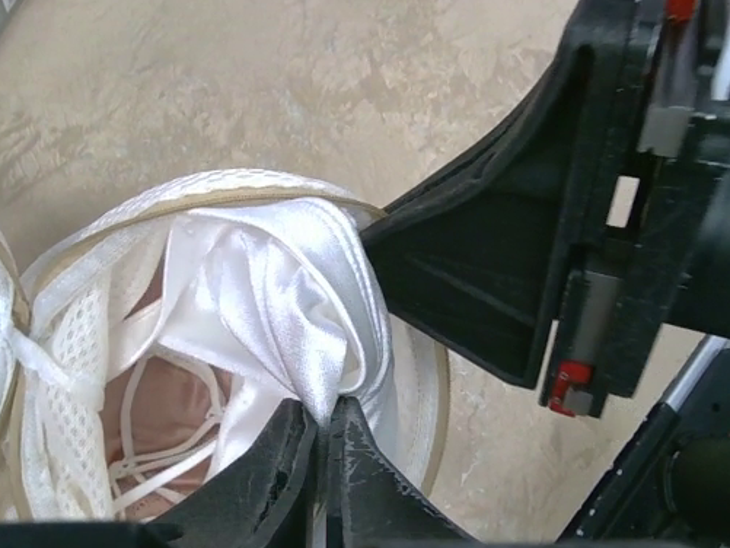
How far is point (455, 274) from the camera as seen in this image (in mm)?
181

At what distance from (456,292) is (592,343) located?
0.04 metres

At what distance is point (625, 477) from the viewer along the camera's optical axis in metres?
0.40

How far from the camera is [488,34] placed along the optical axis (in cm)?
45.5

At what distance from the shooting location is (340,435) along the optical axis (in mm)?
114

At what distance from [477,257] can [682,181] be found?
6.3cm

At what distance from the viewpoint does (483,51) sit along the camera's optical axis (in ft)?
1.48

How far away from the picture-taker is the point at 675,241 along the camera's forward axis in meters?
0.13

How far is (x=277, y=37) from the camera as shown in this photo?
15.88 inches

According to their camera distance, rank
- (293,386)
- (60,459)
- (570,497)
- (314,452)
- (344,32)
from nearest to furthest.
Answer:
(314,452) → (293,386) → (60,459) → (570,497) → (344,32)

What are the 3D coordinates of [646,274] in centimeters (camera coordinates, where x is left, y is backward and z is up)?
(-6.0, -13.4, 0.0)

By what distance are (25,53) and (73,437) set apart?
0.24m

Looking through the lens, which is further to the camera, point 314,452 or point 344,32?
point 344,32

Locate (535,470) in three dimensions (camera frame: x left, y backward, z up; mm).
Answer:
(-106, -384, -122)

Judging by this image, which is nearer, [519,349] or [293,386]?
[293,386]

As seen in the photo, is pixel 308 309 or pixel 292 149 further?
pixel 292 149

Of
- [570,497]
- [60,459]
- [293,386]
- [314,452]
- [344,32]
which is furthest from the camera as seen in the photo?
[344,32]

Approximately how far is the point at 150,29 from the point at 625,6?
0.32m

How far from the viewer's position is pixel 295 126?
0.39 m

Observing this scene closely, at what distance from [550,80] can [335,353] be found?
74 millimetres

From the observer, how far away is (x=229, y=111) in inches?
15.01

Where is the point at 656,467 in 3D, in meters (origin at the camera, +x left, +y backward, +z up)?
(-0.186, -0.395, -0.124)

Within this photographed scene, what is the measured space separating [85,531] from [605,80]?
12.3 cm
